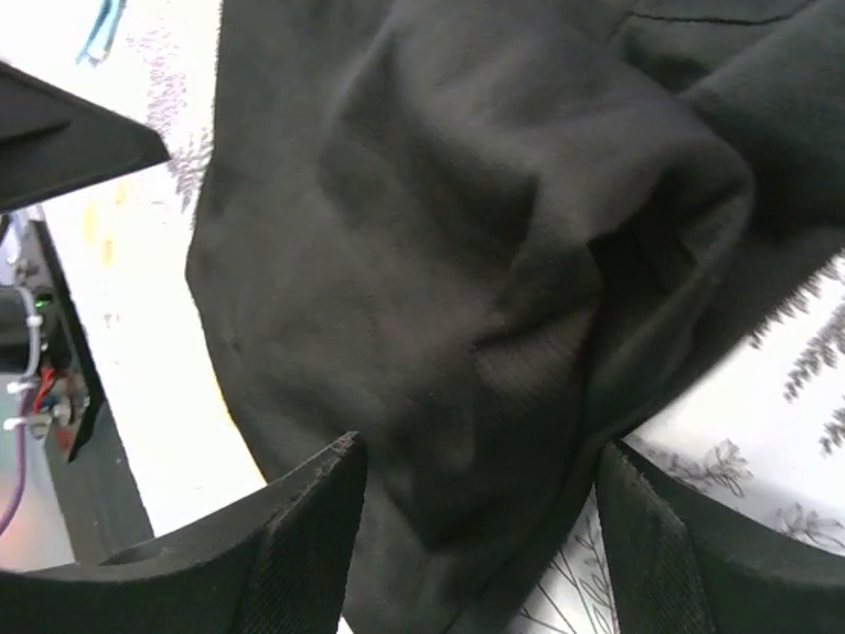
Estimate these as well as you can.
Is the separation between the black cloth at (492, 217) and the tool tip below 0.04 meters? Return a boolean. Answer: False
